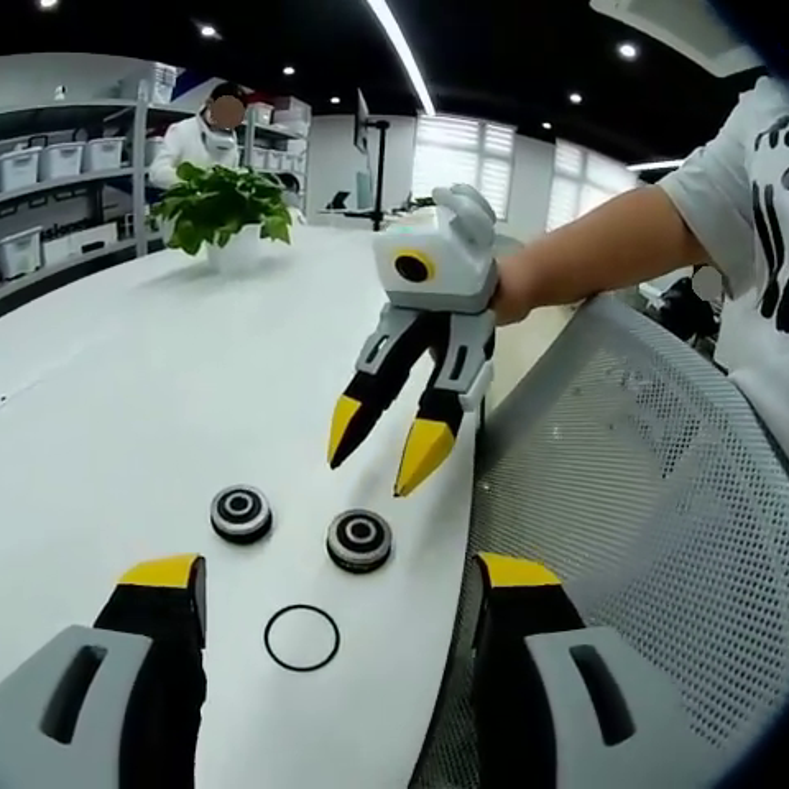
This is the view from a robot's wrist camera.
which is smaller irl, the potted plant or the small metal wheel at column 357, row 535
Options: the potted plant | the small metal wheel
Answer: the small metal wheel
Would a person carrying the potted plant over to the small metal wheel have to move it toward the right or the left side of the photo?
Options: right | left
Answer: right
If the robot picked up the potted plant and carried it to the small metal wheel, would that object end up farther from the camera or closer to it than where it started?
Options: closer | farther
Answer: closer
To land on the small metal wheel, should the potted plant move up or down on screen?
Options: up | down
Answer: down
